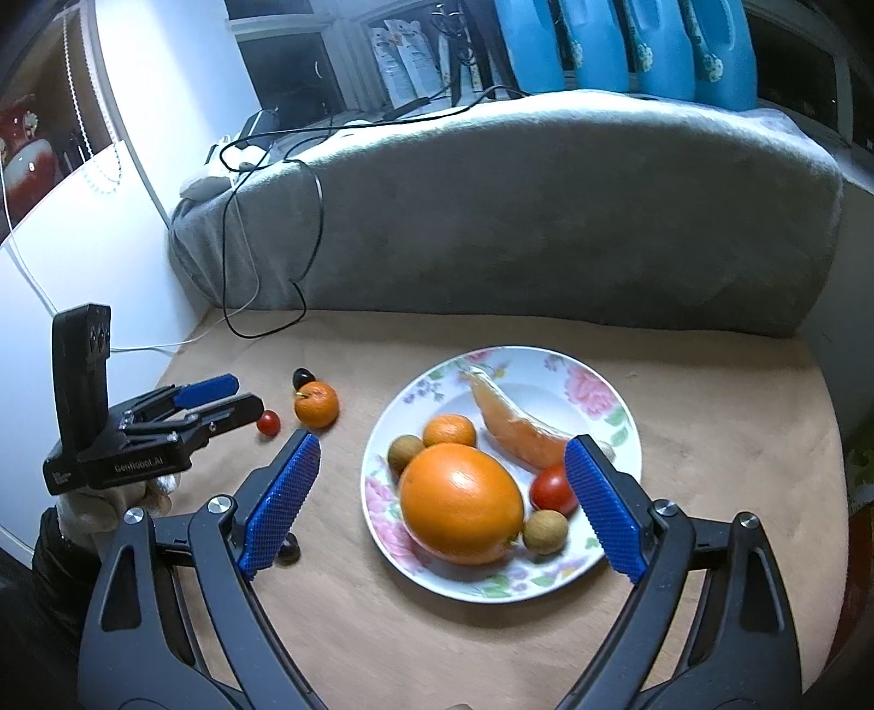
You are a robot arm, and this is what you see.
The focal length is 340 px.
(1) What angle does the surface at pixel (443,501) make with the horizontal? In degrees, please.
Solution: 11 degrees
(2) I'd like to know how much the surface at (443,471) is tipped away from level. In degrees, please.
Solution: 13 degrees
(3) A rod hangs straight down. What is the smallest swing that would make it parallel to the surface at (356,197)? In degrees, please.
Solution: 0 degrees
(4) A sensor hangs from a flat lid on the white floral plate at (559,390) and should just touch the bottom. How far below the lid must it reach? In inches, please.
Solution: 1.1 in
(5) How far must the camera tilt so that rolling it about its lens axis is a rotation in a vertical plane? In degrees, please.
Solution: 44 degrees
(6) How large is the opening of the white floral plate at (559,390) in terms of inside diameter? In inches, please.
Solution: 6.7 in
